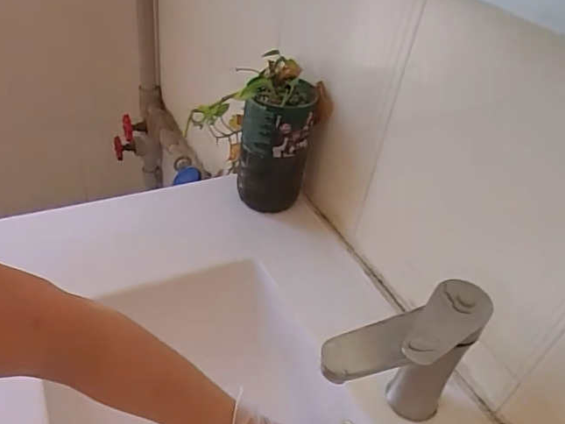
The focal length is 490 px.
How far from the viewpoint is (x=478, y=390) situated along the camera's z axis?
493mm

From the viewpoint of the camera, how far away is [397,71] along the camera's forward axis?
1.790 ft

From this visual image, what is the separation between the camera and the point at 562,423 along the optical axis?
1.412 feet

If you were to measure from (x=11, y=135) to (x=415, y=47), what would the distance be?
3.958 ft

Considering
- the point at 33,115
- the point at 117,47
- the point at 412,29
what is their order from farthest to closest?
the point at 33,115 → the point at 117,47 → the point at 412,29

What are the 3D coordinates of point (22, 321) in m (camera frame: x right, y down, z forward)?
(-0.154, 0.064, 0.276)

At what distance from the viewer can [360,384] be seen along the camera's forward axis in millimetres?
520

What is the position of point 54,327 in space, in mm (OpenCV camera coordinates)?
(-141, 71, 290)

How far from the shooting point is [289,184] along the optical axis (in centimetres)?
65.8

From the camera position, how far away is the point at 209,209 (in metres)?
0.69

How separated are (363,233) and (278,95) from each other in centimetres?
20.2

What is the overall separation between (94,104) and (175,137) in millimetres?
312

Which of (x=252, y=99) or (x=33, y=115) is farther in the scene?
(x=33, y=115)

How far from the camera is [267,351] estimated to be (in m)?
0.56

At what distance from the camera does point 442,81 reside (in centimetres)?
49.4

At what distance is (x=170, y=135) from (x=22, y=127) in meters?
0.48

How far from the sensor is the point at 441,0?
429 mm

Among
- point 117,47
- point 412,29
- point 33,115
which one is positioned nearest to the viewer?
point 412,29

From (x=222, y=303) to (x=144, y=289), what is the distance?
0.09m

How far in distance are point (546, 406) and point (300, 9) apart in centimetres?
65.2

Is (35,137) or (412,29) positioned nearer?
(412,29)

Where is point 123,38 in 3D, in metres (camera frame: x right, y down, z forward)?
(-0.375, -0.408, 1.154)

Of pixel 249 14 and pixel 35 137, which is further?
pixel 35 137
